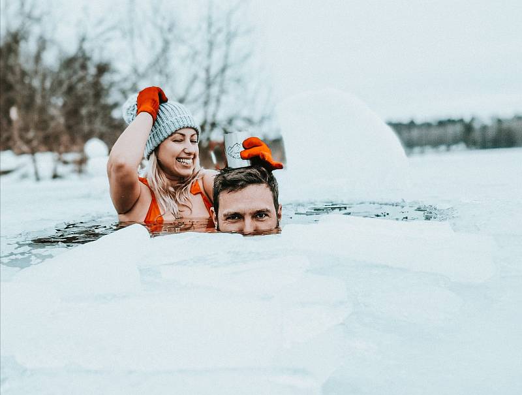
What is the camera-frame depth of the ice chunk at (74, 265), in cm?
129.5
